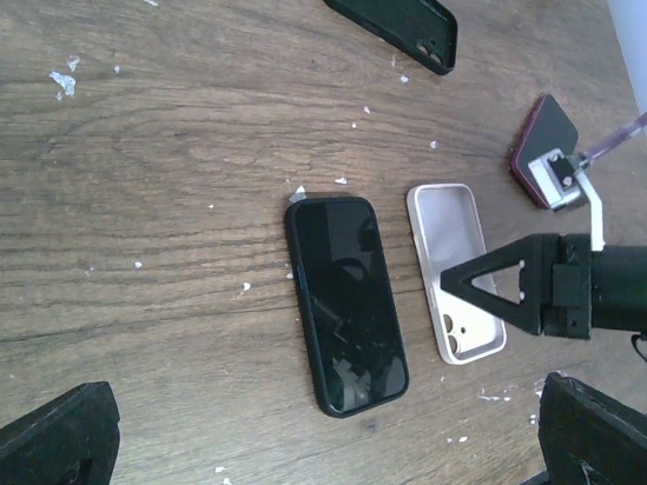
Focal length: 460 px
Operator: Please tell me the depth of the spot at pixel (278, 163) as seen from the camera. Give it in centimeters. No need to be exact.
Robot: Estimated at 34 centimeters.
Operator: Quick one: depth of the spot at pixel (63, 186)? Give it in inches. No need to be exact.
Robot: About 10 inches from the camera.
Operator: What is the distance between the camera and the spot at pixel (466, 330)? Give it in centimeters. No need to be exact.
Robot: It's 40 centimeters away.
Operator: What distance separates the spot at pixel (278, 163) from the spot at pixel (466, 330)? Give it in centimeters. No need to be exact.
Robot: I'd say 21 centimeters.
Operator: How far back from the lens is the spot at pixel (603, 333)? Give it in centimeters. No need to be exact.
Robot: The camera is 51 centimeters from the spot at pixel (603, 333).
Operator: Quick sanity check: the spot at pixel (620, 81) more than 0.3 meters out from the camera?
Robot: yep
